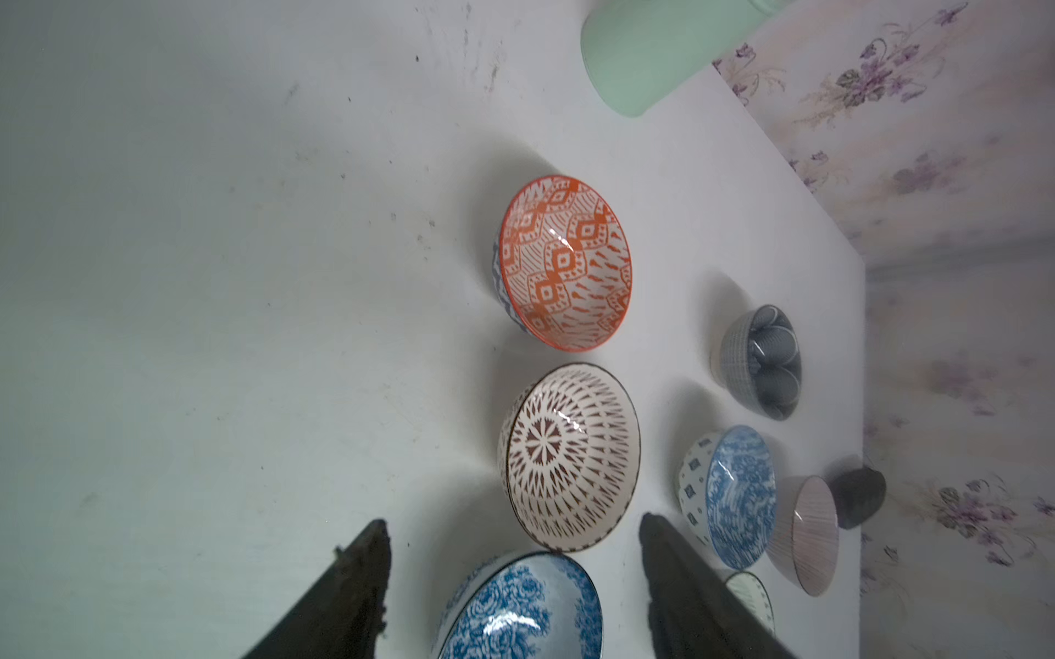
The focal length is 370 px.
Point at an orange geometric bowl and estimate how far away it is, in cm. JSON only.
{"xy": [562, 252], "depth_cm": 30.9}
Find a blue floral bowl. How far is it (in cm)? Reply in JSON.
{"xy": [525, 605], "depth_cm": 26.4}
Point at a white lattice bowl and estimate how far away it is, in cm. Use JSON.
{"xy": [569, 442], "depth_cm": 29.3}
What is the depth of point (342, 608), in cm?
6.9
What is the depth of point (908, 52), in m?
0.46
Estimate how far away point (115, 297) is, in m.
0.18
